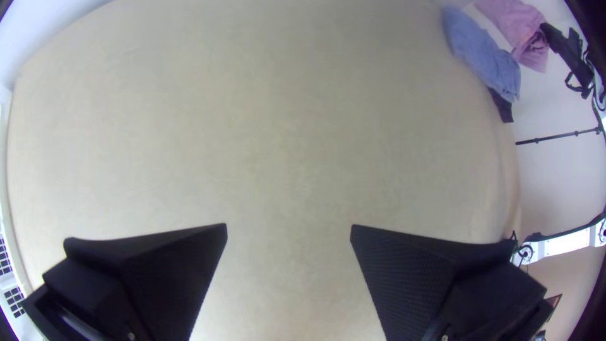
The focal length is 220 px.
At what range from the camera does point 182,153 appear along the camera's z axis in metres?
0.19

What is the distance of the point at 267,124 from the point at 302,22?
0.500 feet

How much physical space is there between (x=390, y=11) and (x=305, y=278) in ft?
1.45

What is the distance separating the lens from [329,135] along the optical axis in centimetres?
22.8

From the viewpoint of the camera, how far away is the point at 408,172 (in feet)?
0.83

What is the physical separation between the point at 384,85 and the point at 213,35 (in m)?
0.23

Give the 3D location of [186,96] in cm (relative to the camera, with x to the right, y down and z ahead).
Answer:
(-10.3, -7.9, 19.5)

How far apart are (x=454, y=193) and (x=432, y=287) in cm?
32.5

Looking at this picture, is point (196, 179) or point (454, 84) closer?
point (196, 179)

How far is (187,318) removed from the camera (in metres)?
0.07

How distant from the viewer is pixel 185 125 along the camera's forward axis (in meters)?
0.19

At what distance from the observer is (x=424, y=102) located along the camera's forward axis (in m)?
0.27

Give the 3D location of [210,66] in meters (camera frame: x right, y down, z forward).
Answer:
(-0.082, -0.116, 0.202)

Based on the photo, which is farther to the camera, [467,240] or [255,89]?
[467,240]

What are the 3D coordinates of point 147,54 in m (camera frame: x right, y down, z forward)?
(-0.162, -0.139, 0.184)

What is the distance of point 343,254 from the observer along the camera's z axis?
22.4 centimetres

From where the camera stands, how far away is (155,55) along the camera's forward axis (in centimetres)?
18.7

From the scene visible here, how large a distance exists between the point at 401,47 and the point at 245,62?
0.823ft

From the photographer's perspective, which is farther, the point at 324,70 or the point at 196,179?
the point at 324,70

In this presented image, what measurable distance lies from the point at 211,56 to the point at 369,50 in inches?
8.22

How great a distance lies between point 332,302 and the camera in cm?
21.8
